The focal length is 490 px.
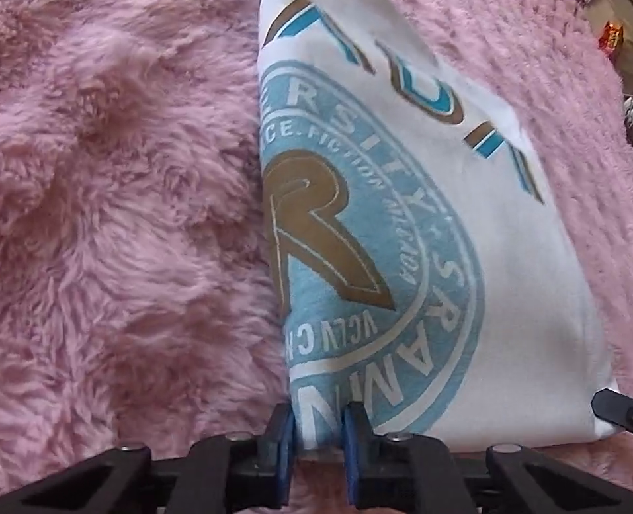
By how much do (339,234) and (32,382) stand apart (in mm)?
118

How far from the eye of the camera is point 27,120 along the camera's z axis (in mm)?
161

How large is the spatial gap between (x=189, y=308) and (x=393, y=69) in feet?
0.65

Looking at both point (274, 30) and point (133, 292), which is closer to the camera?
point (133, 292)

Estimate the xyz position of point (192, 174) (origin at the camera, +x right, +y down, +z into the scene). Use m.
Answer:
(-0.048, -0.033, 0.186)

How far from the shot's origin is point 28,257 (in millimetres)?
141

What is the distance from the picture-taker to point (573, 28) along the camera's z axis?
1356mm

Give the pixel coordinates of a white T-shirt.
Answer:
(418, 235)

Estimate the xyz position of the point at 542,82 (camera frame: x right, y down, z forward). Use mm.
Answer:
(342, -273, 661)

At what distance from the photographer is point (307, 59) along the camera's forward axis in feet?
0.76

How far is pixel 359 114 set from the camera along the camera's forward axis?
0.748 feet

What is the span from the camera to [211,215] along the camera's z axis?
0.597ft

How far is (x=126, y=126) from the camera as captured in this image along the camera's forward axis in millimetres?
185

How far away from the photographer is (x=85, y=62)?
0.19m

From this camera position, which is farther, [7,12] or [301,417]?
[7,12]

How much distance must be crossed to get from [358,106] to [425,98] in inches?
2.72

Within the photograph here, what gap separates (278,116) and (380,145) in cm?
5.1

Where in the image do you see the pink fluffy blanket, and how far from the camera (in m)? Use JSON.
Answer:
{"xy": [14, 162], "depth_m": 0.151}

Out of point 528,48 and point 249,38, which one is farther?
point 528,48
